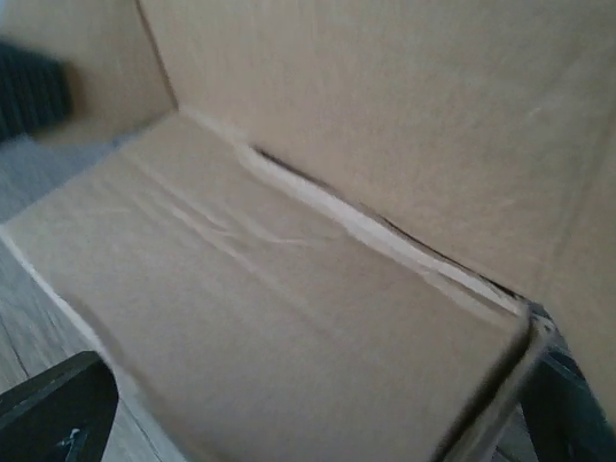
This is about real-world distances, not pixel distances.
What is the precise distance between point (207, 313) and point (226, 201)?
2.8 centimetres

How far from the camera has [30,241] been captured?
0.107 metres

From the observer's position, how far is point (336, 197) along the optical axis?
9.7 centimetres

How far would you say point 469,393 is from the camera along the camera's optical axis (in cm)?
7.4

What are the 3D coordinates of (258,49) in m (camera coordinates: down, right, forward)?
(-0.036, -0.010, 0.087)

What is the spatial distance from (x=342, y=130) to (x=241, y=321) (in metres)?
0.042

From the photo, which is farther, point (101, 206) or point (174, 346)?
point (101, 206)

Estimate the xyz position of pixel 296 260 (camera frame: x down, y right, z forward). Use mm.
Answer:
(6, -2, 92)

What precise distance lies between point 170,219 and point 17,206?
294 millimetres

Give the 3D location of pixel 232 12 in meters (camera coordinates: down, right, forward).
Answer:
(-0.043, -0.015, 0.086)

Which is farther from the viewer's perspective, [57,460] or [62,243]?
[62,243]

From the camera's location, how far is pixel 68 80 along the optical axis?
4.38 inches

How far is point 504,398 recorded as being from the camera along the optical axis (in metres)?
0.075

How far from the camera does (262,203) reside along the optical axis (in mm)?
102

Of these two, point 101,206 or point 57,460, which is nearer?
point 57,460

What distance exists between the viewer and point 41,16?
102 mm

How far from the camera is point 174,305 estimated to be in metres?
0.091

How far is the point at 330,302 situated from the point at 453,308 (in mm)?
23

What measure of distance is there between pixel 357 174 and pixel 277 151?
0.96 inches

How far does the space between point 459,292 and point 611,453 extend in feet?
0.108

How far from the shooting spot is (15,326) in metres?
0.283
